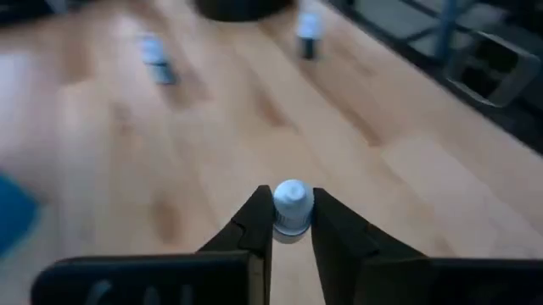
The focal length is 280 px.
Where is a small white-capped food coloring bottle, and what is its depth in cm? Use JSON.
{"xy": [293, 210], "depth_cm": 9.1}
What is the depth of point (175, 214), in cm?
18.5
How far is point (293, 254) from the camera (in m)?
0.164
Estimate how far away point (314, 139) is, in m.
0.216
